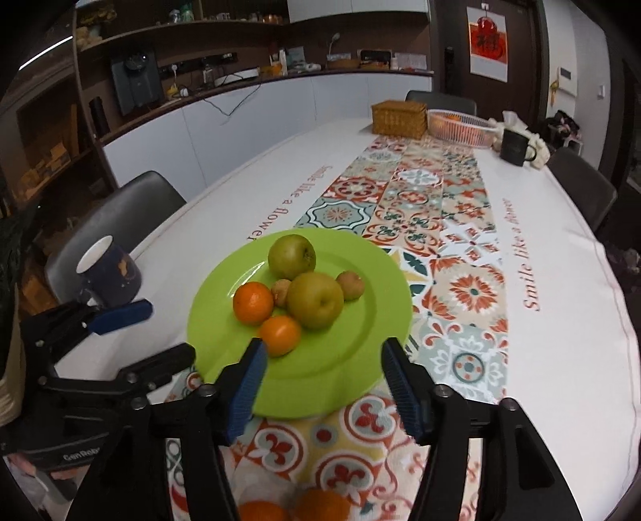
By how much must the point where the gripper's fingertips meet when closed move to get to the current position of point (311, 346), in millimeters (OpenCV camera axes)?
(-12, 25, 80)

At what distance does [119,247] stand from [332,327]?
0.31 metres

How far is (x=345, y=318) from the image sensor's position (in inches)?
8.86

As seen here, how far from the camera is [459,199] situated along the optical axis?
36.6 cm

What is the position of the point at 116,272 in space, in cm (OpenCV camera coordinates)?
(-27.8, -0.5, 24.4)

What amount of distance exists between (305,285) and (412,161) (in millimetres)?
446

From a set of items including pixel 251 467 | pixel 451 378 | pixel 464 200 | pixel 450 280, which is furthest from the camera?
pixel 464 200

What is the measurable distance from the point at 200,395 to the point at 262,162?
615mm

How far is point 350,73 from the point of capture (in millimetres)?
1318

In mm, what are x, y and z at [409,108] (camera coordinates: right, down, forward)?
(262, -518, 601)

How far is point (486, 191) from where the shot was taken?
386 millimetres

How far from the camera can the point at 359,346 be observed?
0.20m

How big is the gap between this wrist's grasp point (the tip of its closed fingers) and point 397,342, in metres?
0.04

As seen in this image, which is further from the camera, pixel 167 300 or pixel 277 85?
pixel 277 85

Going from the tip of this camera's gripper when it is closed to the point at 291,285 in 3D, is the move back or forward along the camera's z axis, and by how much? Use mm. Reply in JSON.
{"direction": "forward", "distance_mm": 75}

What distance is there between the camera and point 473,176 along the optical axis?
43.2 centimetres

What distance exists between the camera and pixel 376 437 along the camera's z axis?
0.15 metres

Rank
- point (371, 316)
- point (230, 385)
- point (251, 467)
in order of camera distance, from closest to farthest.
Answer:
point (230, 385), point (251, 467), point (371, 316)

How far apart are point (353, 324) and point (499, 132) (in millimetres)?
781

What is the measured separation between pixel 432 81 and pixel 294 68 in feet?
3.47

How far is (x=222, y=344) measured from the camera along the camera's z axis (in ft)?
0.69

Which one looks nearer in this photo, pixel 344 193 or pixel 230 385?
pixel 230 385

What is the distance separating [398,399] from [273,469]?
12.6cm

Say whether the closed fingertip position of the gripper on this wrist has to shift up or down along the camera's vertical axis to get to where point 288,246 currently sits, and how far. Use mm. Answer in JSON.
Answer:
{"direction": "up", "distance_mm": 65}

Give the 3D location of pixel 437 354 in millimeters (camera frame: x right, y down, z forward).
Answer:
(100, 69, 194)

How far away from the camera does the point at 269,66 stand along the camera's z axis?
46.41 inches

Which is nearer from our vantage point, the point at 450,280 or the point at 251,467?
the point at 251,467
